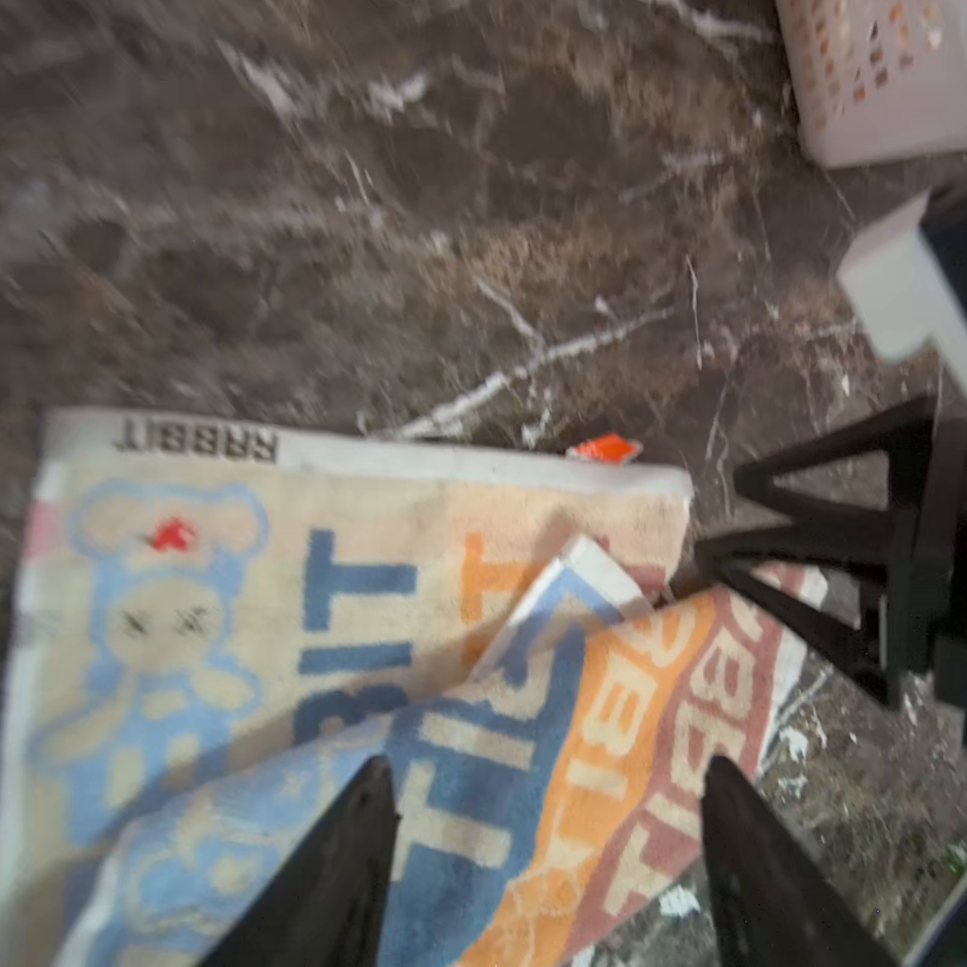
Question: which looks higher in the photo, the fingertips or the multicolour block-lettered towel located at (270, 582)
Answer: The multicolour block-lettered towel located at (270, 582) is higher in the photo.

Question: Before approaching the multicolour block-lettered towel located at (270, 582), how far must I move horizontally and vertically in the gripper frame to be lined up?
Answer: Go 9.4 cm left and 3.3 cm down.

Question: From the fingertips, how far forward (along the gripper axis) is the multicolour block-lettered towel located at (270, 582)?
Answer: About 9.8 cm along the axis.

